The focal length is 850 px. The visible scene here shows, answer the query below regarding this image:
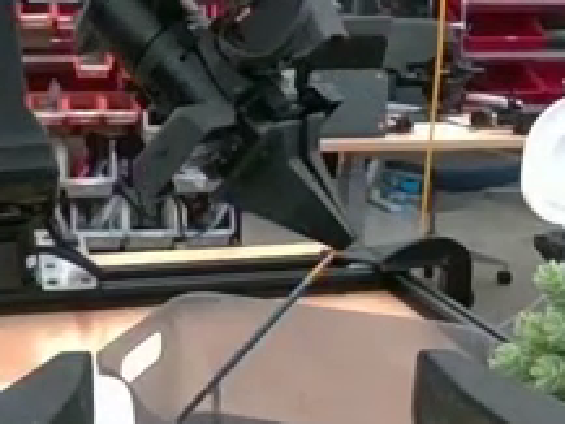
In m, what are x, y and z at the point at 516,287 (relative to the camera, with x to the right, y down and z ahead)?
(0.905, 0.301, 3.450)

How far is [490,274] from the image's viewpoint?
11.927 feet

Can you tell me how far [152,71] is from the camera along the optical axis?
0.475m

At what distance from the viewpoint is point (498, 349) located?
44.0 cm

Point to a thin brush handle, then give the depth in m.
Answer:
(235, 357), 0.534 m

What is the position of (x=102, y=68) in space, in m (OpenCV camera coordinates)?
(-0.485, -0.383, 2.211)

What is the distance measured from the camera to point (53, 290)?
72.7cm

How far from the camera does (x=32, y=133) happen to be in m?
0.704

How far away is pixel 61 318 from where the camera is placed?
0.711 meters

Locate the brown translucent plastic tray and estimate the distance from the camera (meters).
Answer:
(303, 420), 0.534 meters

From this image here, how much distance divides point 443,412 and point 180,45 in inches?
15.63

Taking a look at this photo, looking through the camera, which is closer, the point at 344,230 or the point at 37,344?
the point at 344,230

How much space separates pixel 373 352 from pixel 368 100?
1904mm

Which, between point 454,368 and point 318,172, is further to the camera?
point 318,172

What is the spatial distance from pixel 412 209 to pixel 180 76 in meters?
3.223

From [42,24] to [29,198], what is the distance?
1521 mm

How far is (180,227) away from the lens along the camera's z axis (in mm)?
2264

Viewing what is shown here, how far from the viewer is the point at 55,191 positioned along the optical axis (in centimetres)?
73.4

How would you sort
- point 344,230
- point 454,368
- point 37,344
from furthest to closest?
point 37,344 → point 344,230 → point 454,368
